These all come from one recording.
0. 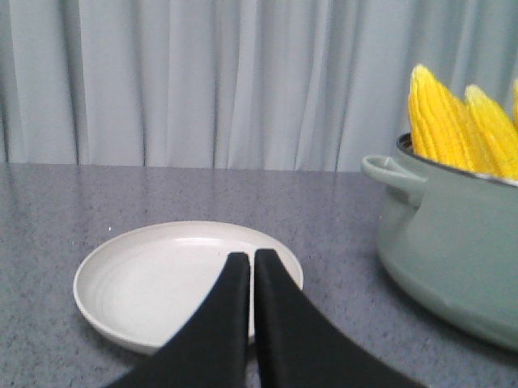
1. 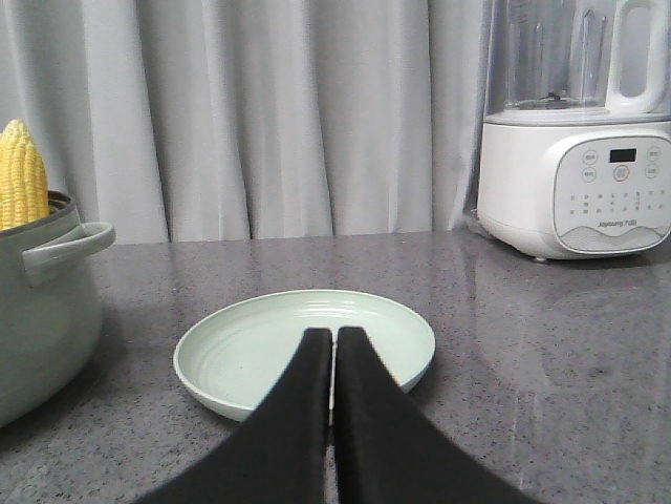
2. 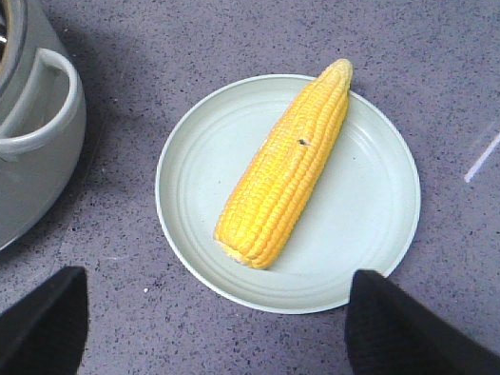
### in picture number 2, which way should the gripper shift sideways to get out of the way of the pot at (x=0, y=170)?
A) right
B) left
A

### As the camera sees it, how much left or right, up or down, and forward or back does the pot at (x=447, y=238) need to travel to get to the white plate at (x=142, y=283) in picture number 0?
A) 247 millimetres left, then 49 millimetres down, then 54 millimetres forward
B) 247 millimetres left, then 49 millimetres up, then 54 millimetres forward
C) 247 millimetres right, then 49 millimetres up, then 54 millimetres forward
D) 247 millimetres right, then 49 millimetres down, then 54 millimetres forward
A

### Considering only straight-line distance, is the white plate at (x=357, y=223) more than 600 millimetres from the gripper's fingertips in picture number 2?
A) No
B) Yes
A

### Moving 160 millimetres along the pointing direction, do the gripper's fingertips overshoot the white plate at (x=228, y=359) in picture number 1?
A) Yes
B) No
B

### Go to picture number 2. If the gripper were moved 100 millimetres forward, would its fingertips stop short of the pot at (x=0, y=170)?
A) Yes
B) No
A

